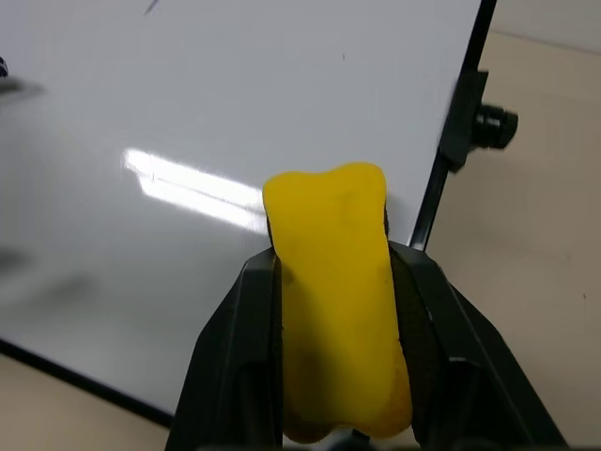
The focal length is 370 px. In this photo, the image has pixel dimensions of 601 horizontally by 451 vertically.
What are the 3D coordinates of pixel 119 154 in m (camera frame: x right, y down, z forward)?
(-0.062, -0.025, 0.131)

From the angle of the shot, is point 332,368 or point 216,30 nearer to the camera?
point 332,368

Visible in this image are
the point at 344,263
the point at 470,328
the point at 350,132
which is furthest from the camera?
the point at 350,132

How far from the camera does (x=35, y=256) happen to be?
0.395ft

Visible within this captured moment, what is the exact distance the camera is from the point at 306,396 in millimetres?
82

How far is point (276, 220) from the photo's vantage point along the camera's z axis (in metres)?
0.10

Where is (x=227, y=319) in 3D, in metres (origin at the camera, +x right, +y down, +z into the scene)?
(-0.013, 0.018, 0.071)

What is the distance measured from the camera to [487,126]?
0.12 metres

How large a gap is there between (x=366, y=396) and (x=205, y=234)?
0.07m

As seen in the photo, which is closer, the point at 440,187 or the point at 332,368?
the point at 332,368

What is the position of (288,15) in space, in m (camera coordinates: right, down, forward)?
(-0.003, -0.080, 0.140)

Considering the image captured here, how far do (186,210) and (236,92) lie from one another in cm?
4.7

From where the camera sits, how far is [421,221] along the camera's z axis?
0.12 meters

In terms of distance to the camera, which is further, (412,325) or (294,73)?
(294,73)

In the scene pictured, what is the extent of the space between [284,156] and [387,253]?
52 mm

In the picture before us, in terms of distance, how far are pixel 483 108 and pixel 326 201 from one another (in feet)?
0.22

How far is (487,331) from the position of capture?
6.8cm

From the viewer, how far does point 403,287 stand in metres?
0.08

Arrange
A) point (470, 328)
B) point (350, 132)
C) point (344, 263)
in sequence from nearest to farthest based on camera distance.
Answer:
point (470, 328) → point (344, 263) → point (350, 132)

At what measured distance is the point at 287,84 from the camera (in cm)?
13.3

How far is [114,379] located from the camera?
0.11 meters

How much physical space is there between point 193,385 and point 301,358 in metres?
0.03

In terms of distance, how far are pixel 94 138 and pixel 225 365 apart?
10.9 cm
